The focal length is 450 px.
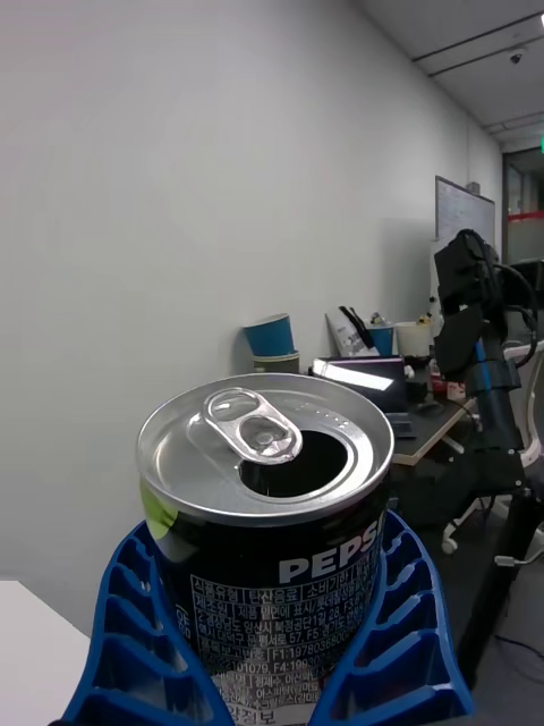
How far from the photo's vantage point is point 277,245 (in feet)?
6.72

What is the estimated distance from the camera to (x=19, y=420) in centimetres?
120.1

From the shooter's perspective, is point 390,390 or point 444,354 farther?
point 390,390

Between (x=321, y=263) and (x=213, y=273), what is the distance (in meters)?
0.81

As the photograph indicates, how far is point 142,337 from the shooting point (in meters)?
1.50

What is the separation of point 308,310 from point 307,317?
0.04 meters

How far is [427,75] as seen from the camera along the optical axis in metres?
3.48

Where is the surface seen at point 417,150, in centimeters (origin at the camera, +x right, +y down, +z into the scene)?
(114.4, -164.5, 336.2)

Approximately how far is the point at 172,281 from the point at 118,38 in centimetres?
76.6

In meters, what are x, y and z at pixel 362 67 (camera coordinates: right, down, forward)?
(0.566, -1.785, 2.628)

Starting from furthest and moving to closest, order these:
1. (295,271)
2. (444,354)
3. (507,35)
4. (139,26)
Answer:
(507,35), (295,271), (139,26), (444,354)

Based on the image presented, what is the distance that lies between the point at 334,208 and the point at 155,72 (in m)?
1.22

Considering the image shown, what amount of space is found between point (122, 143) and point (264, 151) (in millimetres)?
741

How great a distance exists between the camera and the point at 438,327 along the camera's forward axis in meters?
2.85

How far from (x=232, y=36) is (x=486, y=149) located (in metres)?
4.35

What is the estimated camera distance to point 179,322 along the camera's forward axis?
1.62 m

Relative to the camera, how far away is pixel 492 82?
12.605ft

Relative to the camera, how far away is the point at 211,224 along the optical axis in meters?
1.72

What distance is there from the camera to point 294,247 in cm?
215.8

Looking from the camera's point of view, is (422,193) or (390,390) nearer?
(390,390)

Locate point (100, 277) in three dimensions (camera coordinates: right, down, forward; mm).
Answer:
(-514, -273, 1365)

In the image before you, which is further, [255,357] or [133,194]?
[255,357]

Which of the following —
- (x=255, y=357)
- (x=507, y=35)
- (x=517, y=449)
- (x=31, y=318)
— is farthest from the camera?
(x=507, y=35)
